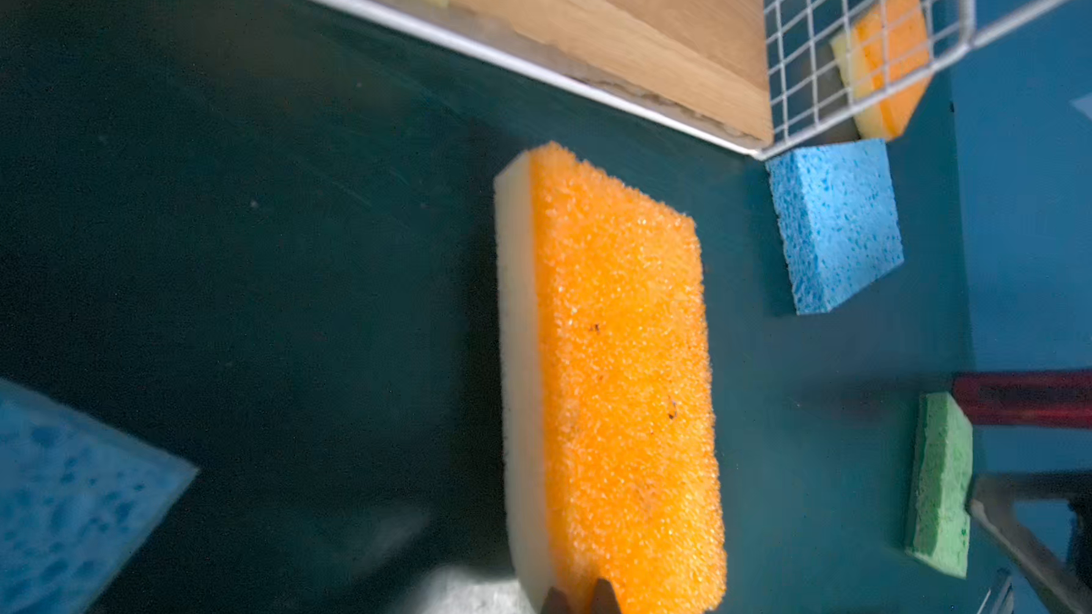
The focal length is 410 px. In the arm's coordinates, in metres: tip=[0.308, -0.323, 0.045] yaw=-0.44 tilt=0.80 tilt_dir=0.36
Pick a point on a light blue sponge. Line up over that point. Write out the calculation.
Light blue sponge: pixel (91, 488)
Where the gripper would land: (506, 561)
Error right in the image ≈ -0.080 m
Error up in the image ≈ 0.032 m
Image right, in the arm's axes = (cos(yaw), sin(yaw)) = (cos(-0.44), sin(-0.44)) = (0.905, -0.426)
Image up, in the arm's axes = (-sin(yaw), cos(yaw)) = (0.426, 0.905)
Move = error right × image right + error up × image up = -0.080 × (0.905, -0.426) + 0.032 × (0.426, 0.905) = (-0.059, 0.063) m
New position = tip + move = (0.308, -0.323) + (-0.059, 0.063) = (0.249, -0.260) m
Length of the move = √((-0.059)² + 0.063²) = 0.086 m
Lined up already (within 0.02 m)? 0.086 ≥ 0.02, so no
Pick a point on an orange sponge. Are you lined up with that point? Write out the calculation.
Orange sponge: pixel (613, 493)
Where the gripper would land: (506, 561)
Error right in the image ≈ 0.005 m
Error up in the image ≈ 0.024 m
Image right, in the arm's axes = (cos(yaw), sin(yaw)) = (cos(-0.44), sin(-0.44)) = (0.905, -0.426)
Image up, in the arm's axes = (-sin(yaw), cos(yaw)) = (0.426, 0.905)
Move = error right × image right + error up × image up = 0.005 × (0.905, -0.426) + 0.024 × (0.426, 0.905) = (0.015, 0.020) m
New position = tip + move = (0.308, -0.323) + (0.015, 0.020) = (0.323, -0.303) m
Length of the move = √(0.015² + 0.020²) = 0.025 m
Lined up (within 0.02 m)? 0.025 ≥ 0.02, so no
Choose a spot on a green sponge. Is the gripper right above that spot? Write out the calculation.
Green sponge: pixel (943, 465)
Where the gripper would land: (506, 561)
Error right in the image ≈ 0.341 m
Error up in the image ≈ -0.001 m
Image right, in the arm's axes = (cos(yaw), sin(yaw)) = (cos(-0.44), sin(-0.44)) = (0.905, -0.426)
Image up, in the arm's axes = (-sin(yaw), cos(yaw)) = (0.426, 0.905)
Move = error right × image right + error up × image up = 0.341 × (0.905, -0.426) + (-0.001) × (0.426, 0.905) = (0.308, -0.146) m
New position = tip + move = (0.308, -0.323) + (0.308, -0.146) = (0.616, -0.469) m
Length of the move = √(0.308² + (-0.146)²) = 0.341 m
Lined up (within 0.02 m)? 0.341 ≥ 0.02, so no
